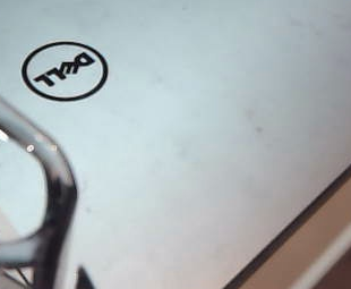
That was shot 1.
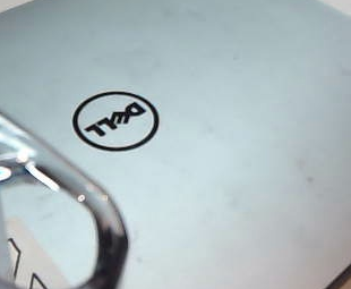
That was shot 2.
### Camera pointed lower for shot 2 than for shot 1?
no

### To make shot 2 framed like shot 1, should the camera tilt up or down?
down

